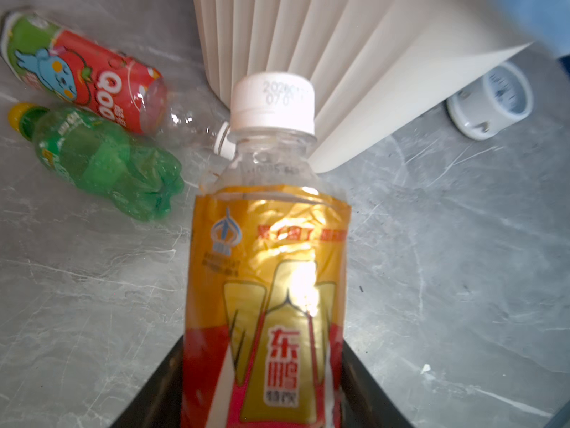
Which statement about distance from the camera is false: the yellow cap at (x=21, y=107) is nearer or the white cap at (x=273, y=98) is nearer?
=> the yellow cap is nearer
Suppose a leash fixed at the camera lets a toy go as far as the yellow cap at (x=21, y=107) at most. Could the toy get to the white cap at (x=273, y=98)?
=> yes
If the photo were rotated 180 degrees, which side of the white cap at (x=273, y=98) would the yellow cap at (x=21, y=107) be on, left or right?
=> right
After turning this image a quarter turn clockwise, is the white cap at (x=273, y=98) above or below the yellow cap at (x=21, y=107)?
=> below
